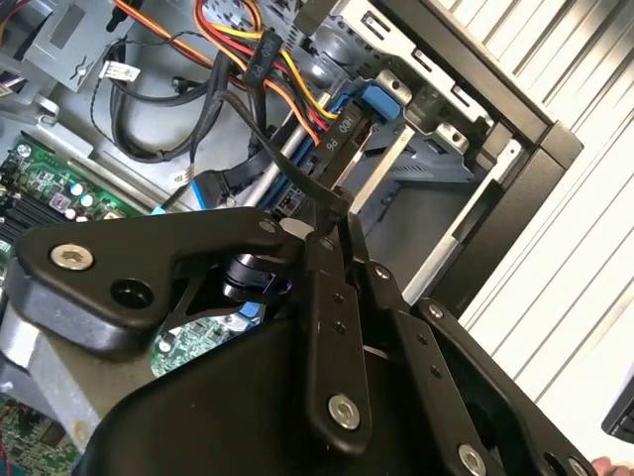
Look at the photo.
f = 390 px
Q: Depth check: which is nearer the camera, point x=345, y=433 or point x=68, y=40?
A. point x=345, y=433 B. point x=68, y=40
A: A.
Q: How far is point x=405, y=222 away from point x=106, y=271?
A. 409 millimetres B. 122 millimetres C. 224 millimetres
A: C.
Q: What is the direct line distance between point x=188, y=21 and point x=68, y=40?
A. 404 millimetres B. 43 millimetres C. 191 millimetres D. 90 millimetres
A: D.
Q: camera to point x=106, y=271 distance pls
A. 28 millimetres B. 70 millimetres C. 45 millimetres
A: B.
Q: If you stretched a string from point x=345, y=433 straight to point x=543, y=308, how long would it be?
A. 413 millimetres B. 124 millimetres C. 186 millimetres D. 277 millimetres
A: A.
Q: which one closer to camera, point x=543, y=308 or point x=121, y=156?
A. point x=543, y=308 B. point x=121, y=156
A: B.
Q: From where this photo was taken, how far away is point x=405, y=222?
A. 156 millimetres B. 270 millimetres C. 90 millimetres D. 52 millimetres
A: B.
Q: Work out how far point x=188, y=21 is from the camera's viewpoint.
A. 192 millimetres B. 292 millimetres
A: B.
